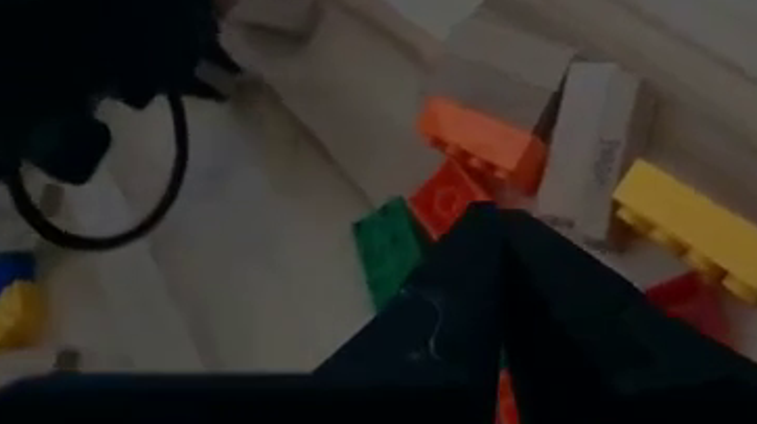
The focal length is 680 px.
Question: Please check if the orange brick @ column 500, row 151's width goes beyond 1.5 cm.
1. No
2. Yes
Answer: 2.

Question: For this image, determine the depth of the yellow brick @ column 718, row 234.
1. 11 cm
2. 25 cm
Answer: 2.

Question: For this image, determine the depth of the orange brick @ column 500, row 151.
1. 31 cm
2. 308 cm
3. 67 cm
4. 143 cm
Answer: 1.

Question: Roughly how far is the yellow brick @ column 718, row 234 from the tan wooden block @ column 603, row 126 in the actual scene?
1. 4 cm
2. 7 cm
Answer: 2.

